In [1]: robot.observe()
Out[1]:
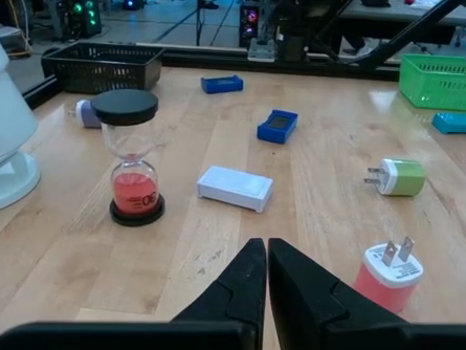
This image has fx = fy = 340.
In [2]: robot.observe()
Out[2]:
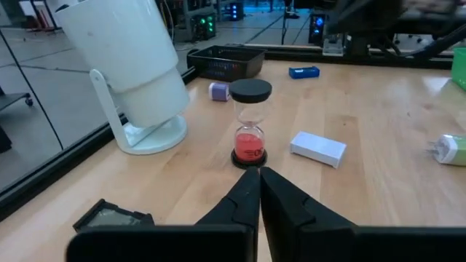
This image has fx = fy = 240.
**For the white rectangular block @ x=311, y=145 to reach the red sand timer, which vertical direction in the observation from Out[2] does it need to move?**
up

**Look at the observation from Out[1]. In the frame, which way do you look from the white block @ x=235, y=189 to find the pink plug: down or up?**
down

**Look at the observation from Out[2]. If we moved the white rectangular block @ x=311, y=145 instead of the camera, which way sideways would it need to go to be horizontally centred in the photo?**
left

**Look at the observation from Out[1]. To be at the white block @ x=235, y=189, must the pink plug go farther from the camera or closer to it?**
farther

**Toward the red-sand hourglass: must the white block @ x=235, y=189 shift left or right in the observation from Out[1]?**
left

